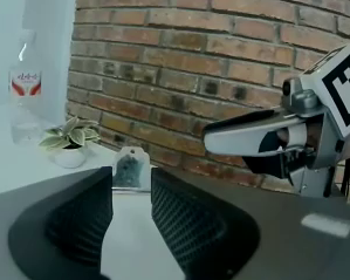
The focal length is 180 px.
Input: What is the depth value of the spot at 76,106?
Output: roughly 57.5 centimetres
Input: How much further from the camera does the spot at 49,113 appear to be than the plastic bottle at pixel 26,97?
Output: roughly 29.7 centimetres
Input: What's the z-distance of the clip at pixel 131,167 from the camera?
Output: roughly 28.9 centimetres
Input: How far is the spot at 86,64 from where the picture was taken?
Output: roughly 50.8 centimetres
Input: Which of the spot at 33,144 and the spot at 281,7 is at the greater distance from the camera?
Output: the spot at 281,7
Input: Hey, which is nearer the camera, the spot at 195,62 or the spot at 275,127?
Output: the spot at 275,127
